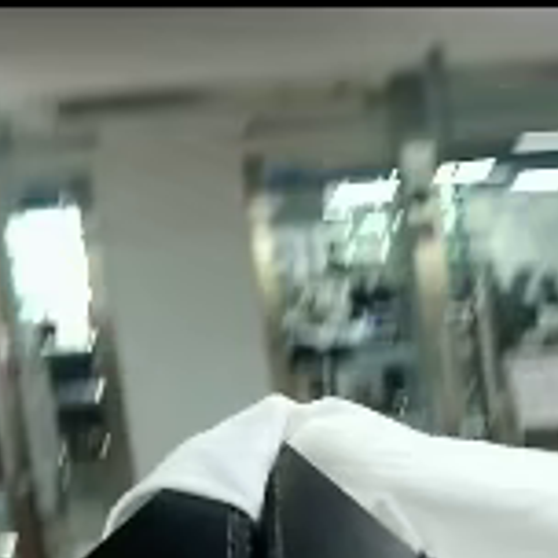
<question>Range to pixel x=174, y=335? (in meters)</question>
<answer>~1.86 meters.</answer>
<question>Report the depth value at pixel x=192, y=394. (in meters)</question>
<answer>~1.86 meters.</answer>
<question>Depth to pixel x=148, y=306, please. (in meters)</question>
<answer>~1.86 meters.</answer>
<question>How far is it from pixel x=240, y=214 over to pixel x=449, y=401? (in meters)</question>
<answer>~0.62 meters.</answer>
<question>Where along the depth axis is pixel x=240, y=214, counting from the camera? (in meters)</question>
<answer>~1.92 meters.</answer>
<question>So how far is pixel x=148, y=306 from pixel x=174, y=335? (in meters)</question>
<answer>~0.08 meters.</answer>
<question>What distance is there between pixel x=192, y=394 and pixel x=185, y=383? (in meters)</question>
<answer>~0.03 meters.</answer>
